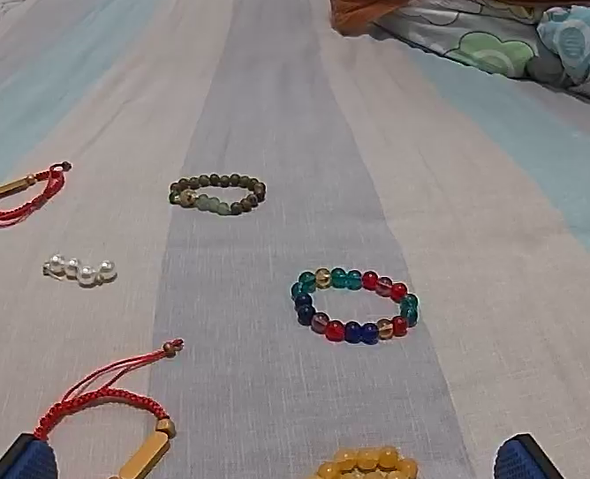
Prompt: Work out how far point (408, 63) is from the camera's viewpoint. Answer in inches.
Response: 31.1 inches

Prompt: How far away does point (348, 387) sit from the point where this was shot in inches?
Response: 10.0 inches

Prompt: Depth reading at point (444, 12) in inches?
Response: 32.2 inches

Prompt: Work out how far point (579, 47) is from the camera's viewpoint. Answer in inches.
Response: 27.0 inches

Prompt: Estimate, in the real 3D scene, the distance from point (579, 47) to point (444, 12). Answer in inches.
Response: 9.1 inches

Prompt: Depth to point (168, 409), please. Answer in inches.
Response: 9.3 inches

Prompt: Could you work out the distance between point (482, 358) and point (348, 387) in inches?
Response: 3.1 inches

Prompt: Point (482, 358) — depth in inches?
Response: 10.8 inches

